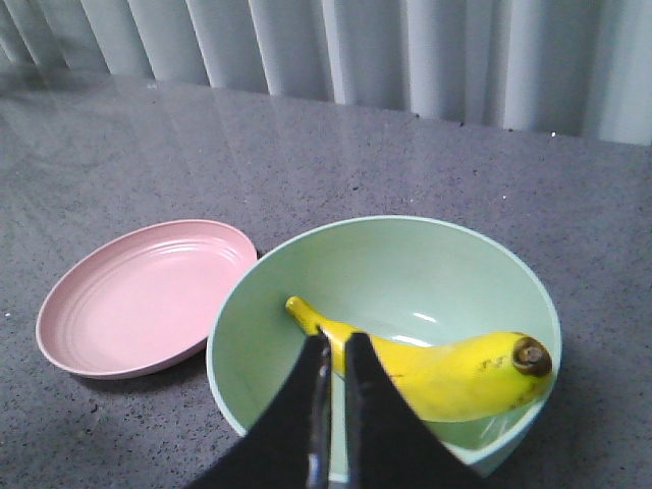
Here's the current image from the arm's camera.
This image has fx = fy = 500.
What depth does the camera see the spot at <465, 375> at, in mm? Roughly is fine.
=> 240
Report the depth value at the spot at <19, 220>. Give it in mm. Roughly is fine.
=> 639
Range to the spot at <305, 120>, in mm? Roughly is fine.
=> 757
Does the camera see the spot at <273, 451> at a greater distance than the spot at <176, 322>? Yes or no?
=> no
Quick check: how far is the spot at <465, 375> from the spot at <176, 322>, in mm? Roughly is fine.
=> 280
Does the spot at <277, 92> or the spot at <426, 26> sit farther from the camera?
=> spot at <277, 92>
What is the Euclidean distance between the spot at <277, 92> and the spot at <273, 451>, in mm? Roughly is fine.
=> 825
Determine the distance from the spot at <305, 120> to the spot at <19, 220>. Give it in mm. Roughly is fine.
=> 406
